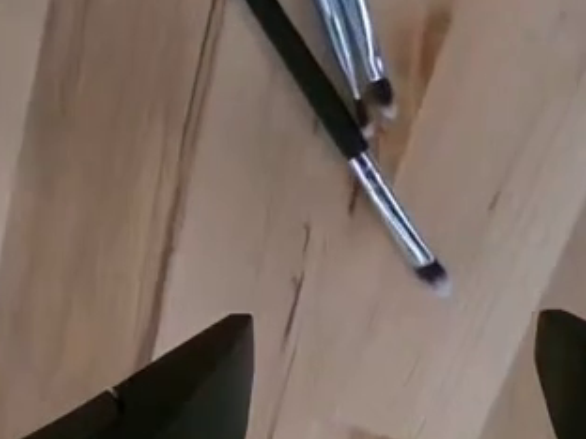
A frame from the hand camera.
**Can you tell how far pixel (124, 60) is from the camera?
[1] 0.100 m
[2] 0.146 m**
2

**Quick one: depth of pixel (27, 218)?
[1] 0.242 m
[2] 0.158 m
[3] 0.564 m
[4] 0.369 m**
2

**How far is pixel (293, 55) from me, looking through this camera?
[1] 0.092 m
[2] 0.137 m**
2

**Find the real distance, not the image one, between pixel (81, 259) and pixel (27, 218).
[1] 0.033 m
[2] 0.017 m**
2

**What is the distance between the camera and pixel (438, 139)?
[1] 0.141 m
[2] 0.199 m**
1

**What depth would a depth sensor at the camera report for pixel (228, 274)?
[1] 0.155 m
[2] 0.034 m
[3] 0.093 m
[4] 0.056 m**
1

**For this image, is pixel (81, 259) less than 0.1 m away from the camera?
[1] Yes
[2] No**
2

